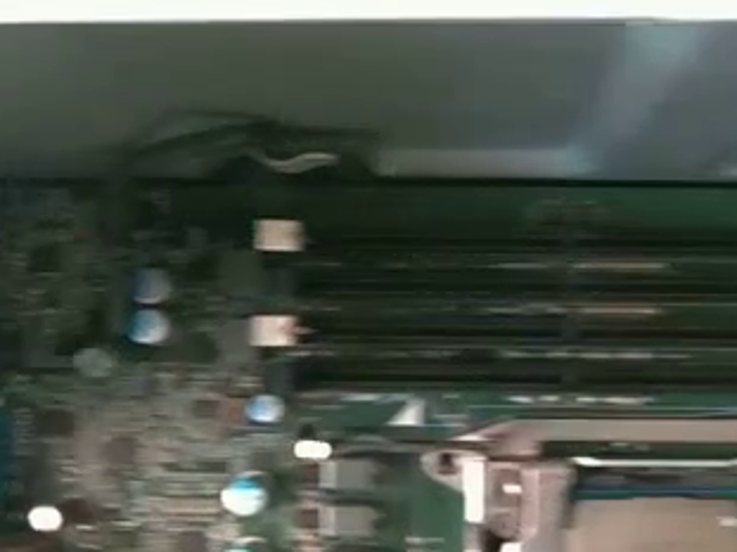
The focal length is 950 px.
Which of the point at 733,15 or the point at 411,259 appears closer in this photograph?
the point at 733,15

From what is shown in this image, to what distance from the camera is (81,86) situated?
158 millimetres

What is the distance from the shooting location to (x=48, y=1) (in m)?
0.072

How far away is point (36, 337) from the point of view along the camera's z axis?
0.228 m

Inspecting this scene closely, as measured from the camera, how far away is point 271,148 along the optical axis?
193mm

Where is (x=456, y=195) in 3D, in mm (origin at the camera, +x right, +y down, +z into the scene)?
(20, -19, 216)

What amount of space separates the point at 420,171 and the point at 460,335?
0.039m

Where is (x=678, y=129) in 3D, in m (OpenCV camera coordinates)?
(0.055, -0.026, 0.161)

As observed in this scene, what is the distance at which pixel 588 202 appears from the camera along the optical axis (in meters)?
0.211

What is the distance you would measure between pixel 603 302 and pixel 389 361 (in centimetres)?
5.0

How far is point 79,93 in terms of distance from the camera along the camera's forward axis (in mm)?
161

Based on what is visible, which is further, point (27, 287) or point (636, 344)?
point (27, 287)

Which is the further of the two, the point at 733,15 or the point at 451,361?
the point at 451,361

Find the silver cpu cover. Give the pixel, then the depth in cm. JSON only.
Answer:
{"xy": [501, 503], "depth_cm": 20.6}

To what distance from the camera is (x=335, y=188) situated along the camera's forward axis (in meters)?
0.219

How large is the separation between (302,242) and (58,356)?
0.209 ft

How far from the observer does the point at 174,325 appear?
223 millimetres

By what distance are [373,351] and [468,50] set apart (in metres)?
0.092
